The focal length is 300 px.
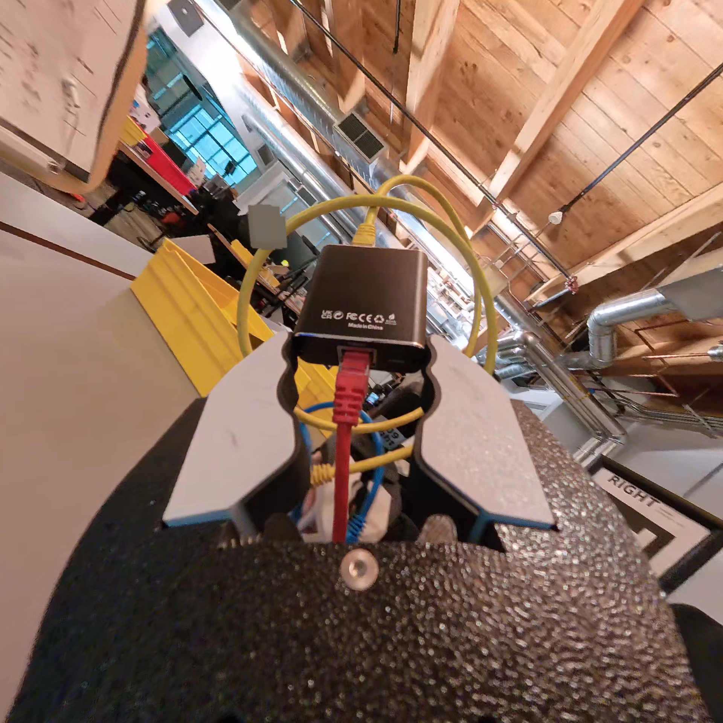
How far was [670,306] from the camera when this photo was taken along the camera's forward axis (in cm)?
203.1

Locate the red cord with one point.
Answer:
[344, 422]

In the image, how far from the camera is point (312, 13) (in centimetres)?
380.6

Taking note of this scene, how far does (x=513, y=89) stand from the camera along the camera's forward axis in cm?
260.6

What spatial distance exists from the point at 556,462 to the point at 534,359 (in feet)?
13.608

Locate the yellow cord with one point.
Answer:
(365, 232)

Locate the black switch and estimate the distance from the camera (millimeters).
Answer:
(362, 299), 126 millimeters

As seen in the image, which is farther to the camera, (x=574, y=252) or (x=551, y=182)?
(x=574, y=252)

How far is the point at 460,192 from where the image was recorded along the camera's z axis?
13.571 feet

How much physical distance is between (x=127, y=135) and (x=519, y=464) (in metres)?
2.259

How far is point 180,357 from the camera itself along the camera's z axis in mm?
454

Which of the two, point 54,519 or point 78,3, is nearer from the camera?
point 54,519

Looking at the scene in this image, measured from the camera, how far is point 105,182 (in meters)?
3.713

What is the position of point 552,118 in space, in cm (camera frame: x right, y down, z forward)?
(142.8, -181.9, 226.7)

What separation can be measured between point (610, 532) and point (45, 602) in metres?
0.252

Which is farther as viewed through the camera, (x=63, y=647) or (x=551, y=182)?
(x=551, y=182)

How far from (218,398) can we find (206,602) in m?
0.054

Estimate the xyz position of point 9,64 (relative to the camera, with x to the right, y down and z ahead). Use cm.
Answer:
(-31.0, -26.1, 26.7)

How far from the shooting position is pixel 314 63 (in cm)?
448.8

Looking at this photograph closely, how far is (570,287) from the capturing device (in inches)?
112.84
